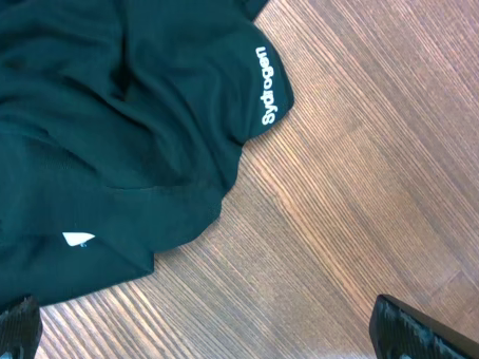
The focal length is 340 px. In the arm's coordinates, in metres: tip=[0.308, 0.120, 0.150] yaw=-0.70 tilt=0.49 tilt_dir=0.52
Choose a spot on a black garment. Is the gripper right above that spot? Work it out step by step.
Black garment: pixel (68, 111)
Where the gripper would land: (172, 246)
Gap right in the picture: about -0.061 m
Gap up in the picture: about 0.078 m
Picture right, in the arm's axes = (cos(yaw), sin(yaw)) = (cos(-0.70), sin(-0.70)) = (0.765, -0.644)
Picture up, in the arm's axes = (-sin(yaw), cos(yaw)) = (0.644, 0.765)
Move = gap right * picture right + gap up * picture up = -0.061 * (0.765, -0.644) + 0.078 * (0.644, 0.765) = (0.004, 0.099) m
New position = tip + move = (0.308, 0.120) + (0.004, 0.099) = (0.312, 0.219) m
Distance to move = sqrt(0.004^2 + 0.099^2) = 0.099 m
Lined up (within 0.02 m)? 0.099 >= 0.02, so no
